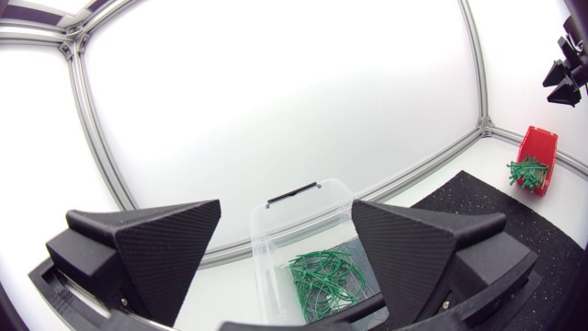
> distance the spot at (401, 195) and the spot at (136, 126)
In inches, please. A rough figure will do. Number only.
30
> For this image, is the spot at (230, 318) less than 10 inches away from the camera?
no
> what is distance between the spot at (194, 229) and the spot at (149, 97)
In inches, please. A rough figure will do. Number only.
19
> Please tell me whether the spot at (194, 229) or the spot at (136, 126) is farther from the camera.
spot at (136, 126)
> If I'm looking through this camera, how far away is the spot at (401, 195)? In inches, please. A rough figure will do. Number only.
22
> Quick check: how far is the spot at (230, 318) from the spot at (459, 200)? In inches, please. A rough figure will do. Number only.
25
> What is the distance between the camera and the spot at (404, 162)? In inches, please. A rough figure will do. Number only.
23
